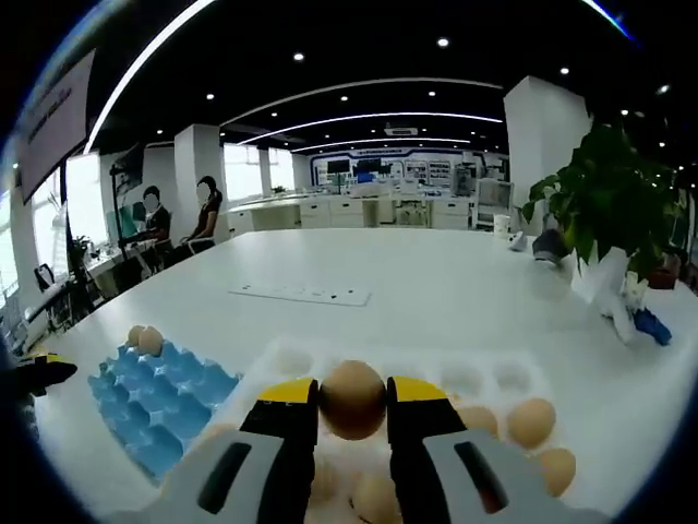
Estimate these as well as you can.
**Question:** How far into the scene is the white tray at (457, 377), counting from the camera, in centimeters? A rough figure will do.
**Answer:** 18

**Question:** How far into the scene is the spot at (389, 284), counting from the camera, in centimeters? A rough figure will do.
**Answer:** 45

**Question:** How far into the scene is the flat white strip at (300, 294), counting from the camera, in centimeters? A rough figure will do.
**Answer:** 42

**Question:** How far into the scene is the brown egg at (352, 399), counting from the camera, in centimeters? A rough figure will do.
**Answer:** 9

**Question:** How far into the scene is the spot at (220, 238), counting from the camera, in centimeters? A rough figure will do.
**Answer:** 351

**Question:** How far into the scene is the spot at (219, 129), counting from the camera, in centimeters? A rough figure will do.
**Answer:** 354

